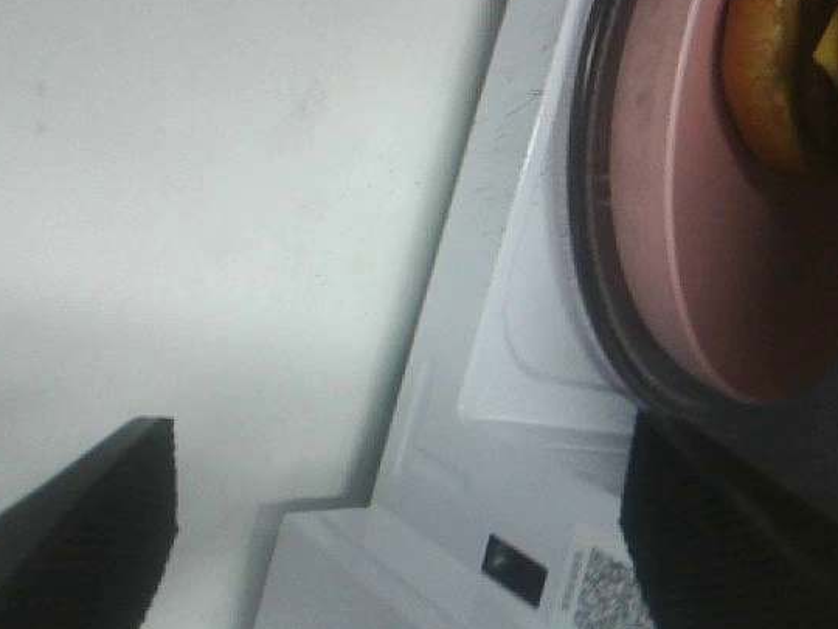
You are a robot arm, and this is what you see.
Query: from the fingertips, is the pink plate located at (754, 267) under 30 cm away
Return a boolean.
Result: True
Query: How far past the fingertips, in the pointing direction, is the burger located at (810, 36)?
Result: Roughly 162 mm.
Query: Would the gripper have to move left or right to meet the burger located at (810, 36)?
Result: Right, as far as I can tell.
